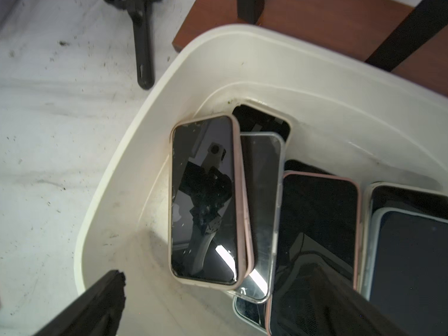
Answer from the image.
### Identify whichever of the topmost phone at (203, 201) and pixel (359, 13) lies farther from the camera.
Pixel (359, 13) lies farther out.

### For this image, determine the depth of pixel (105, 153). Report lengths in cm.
27.3 cm.

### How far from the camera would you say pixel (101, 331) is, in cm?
Maybe 8.1 cm.

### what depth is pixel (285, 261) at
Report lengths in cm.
Looks like 20.4 cm.

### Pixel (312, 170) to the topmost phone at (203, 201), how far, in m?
Estimated: 0.127 m.

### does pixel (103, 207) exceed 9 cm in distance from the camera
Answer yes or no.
yes

